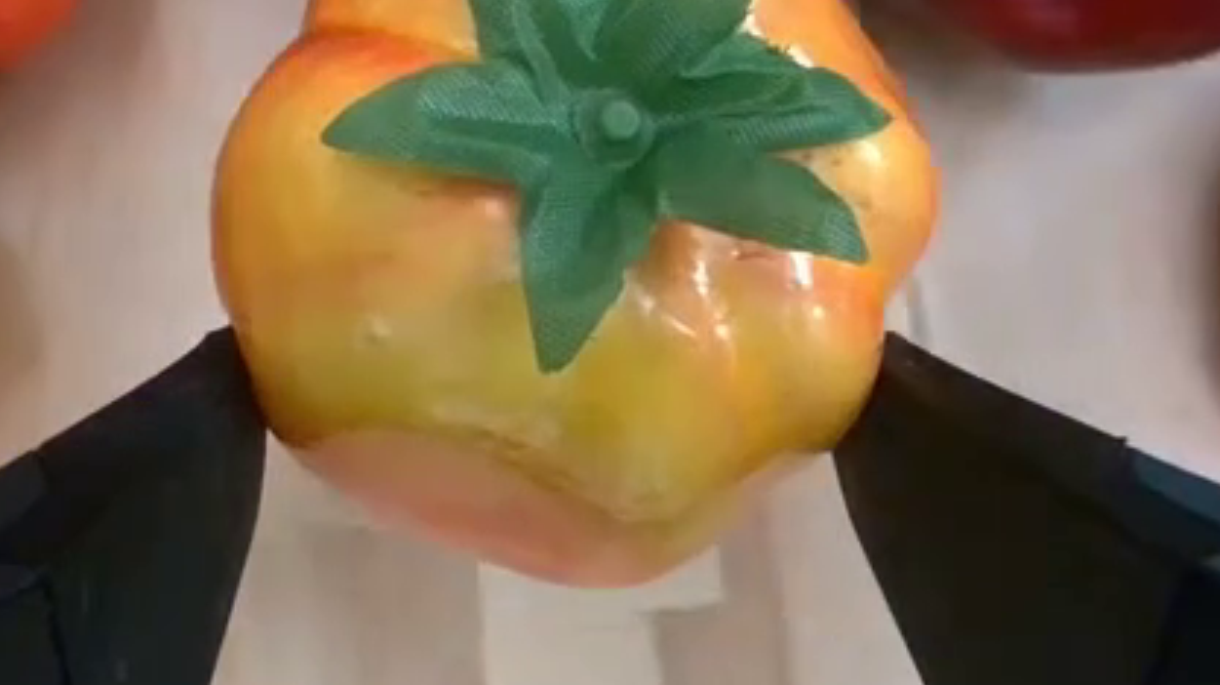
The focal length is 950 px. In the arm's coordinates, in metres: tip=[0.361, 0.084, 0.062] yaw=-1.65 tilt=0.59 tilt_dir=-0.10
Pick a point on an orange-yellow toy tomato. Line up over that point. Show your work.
Orange-yellow toy tomato: pixel (574, 194)
Spot straight below the gripper: (573, 380)
Gap right in the image ≈ -0.003 m
Gap up in the image ≈ 0.013 m
Image right, in the arm's axes = (cos(yaw), sin(yaw)) = (cos(-1.65), sin(-1.65)) = (-0.079, -0.997)
Image up, in the arm's axes = (-sin(yaw), cos(yaw)) = (0.997, -0.079)
Move = gap right × image right + gap up × image up = -0.003 × (-0.079, -0.997) + 0.013 × (0.997, -0.079) = (0.013, 0.002) m
Target = tip + move = (0.361, 0.084) + (0.013, 0.002) = (0.374, 0.086) m
Length of the move = √(0.013² + 0.002²) = 0.013 m
Lined up before moving (within 0.02 m)? 0.013 < 0.02, so yes
